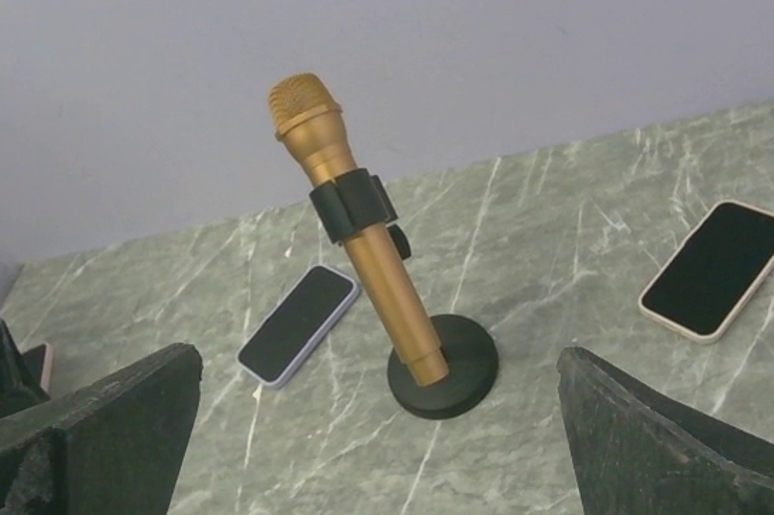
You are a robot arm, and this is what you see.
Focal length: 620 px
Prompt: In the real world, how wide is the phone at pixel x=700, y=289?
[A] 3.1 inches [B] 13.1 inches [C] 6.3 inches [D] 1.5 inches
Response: [A] 3.1 inches

